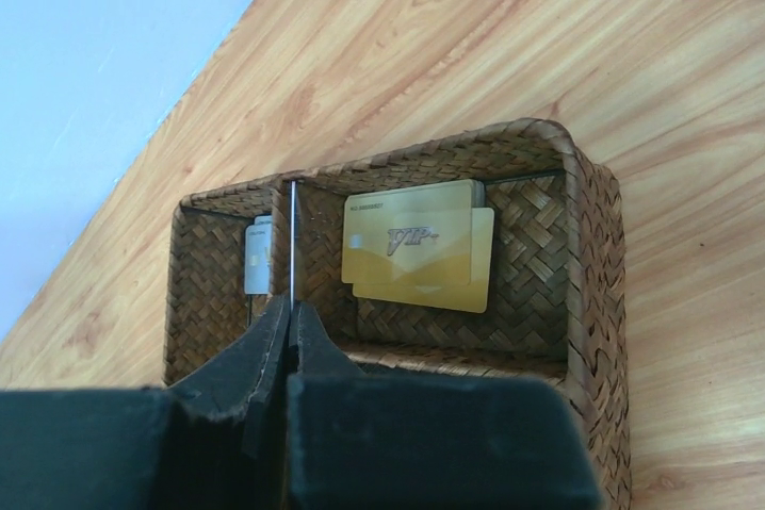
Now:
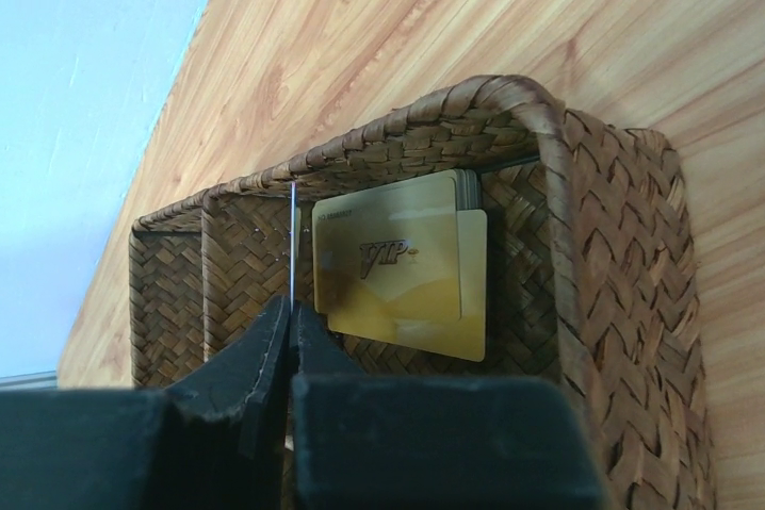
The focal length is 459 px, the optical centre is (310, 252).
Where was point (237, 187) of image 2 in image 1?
[314, 174]
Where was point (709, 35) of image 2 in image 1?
[638, 113]
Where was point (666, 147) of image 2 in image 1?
[612, 177]
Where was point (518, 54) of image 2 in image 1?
[518, 106]
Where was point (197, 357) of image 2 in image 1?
[217, 322]
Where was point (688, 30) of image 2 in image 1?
[627, 108]
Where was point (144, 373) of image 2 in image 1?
[175, 329]
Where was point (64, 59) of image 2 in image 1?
[100, 47]
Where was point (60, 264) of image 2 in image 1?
[34, 241]
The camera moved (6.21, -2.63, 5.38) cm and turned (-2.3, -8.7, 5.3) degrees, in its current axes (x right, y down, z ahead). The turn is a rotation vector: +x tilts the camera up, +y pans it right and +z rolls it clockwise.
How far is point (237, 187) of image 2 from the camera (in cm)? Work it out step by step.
In image 1: (314, 174)
Lens distortion: small
With the camera's turn undone = (314, 174) rotated by (2.3, 8.7, -5.3) degrees = (376, 151)
Shift in x = 376 - 237 = 139 px
Pixels from centre = 376 - 310 = 66 px
Depth = (focal length · move right - pixels from centre · move ahead) / shift = (459 · 6.21 - 66 · 5.38) / 139 = (2850.39 - 355.08) / 139 = 2495.31 / 139 = 18.0 cm
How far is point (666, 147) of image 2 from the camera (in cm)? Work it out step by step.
In image 1: (612, 177)
Lens distortion: small
With the camera's turn undone = (612, 177) rotated by (2.3, 8.7, -5.3) degrees = (717, 112)
Shift in x = 717 - 666 = 51 px
Pixels from centre = 717 - 310 = 407 px
Depth = (focal length · move right - pixels from centre · move ahead) / shift = (459 · 6.21 - 407 · 5.38) / 51 = (2850.39 - 2189.66) / 51 = 660.73 / 51 = 13.0 cm
